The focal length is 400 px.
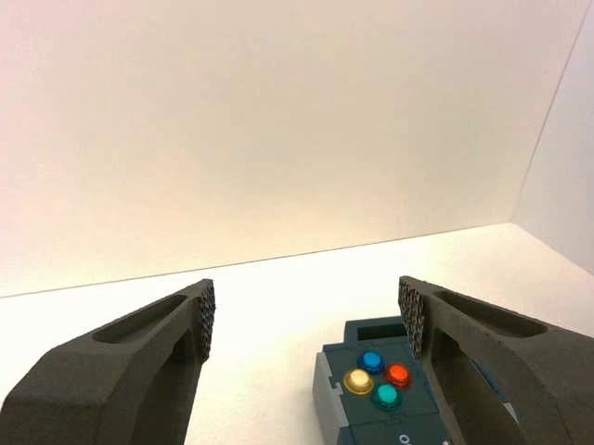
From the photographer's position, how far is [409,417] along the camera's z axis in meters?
0.42

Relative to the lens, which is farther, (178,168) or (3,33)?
(178,168)

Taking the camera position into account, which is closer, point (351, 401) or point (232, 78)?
point (351, 401)

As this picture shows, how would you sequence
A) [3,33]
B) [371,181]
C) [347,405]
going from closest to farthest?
[347,405] → [3,33] → [371,181]

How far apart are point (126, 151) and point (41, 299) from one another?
0.30 meters

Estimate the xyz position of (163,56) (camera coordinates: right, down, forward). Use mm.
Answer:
(-189, -236, 558)

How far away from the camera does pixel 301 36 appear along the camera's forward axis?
0.61 meters

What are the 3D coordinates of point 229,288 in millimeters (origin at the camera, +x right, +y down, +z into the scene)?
(-121, 119, 717)

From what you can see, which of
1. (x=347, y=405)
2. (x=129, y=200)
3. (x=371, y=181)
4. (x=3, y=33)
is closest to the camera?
(x=347, y=405)

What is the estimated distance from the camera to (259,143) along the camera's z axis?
0.67 m

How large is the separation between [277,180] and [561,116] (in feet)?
1.96

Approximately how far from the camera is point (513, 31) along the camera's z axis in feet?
2.38

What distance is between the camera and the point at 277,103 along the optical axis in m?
0.65

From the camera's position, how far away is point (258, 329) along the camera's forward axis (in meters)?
0.64

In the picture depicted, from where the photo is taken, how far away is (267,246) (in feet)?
2.56

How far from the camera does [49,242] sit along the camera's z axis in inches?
25.07

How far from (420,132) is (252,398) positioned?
552mm

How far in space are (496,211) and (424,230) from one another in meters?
0.19

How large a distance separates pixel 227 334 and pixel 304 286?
0.17 meters

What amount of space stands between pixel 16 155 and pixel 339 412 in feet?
1.82

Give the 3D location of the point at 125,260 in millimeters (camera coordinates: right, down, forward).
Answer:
(-303, 67, 697)

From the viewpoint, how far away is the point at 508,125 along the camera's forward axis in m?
0.83
